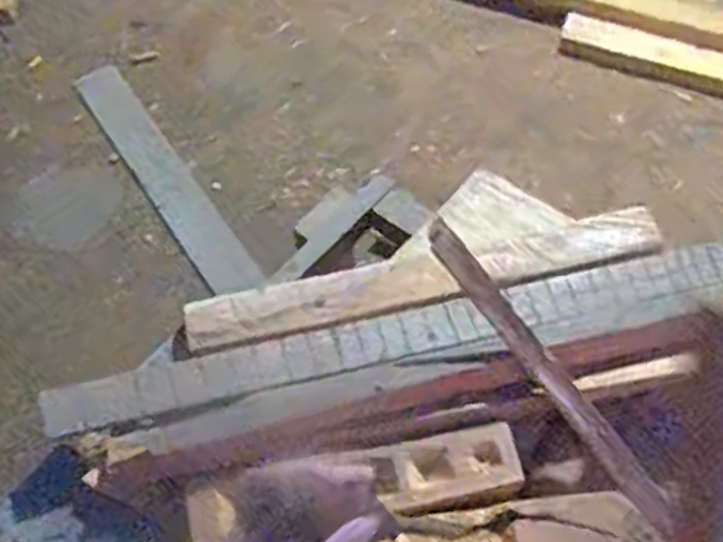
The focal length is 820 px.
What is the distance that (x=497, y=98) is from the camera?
70.16 inches

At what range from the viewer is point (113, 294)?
4.920ft

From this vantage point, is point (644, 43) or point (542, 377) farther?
point (644, 43)

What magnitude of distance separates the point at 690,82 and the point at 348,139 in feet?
2.539

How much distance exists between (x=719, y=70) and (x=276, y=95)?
3.237 feet

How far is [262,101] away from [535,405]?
123.0 cm

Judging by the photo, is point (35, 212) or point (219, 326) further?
point (35, 212)

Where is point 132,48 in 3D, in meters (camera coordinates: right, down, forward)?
(-0.491, -0.476, 1.834)

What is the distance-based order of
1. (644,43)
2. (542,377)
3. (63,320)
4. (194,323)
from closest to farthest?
(542,377) → (194,323) → (63,320) → (644,43)

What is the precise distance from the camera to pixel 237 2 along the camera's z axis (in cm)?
192.3

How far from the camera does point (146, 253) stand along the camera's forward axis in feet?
5.016

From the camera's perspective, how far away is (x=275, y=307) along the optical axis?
72.2cm

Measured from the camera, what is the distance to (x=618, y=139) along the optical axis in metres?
1.741

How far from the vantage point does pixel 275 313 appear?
719mm

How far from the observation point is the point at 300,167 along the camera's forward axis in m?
1.707

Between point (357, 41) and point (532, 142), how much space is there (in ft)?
1.486

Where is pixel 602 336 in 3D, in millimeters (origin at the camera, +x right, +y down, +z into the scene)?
(207, 56, 687)

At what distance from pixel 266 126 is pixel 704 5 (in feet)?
3.494

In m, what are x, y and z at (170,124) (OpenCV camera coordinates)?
(-0.388, -0.296, 1.724)

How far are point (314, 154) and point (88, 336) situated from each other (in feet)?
1.890

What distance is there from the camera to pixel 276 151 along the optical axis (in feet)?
5.611

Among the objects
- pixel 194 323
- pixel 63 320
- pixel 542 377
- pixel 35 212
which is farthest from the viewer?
pixel 35 212

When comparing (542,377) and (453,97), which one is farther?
(453,97)
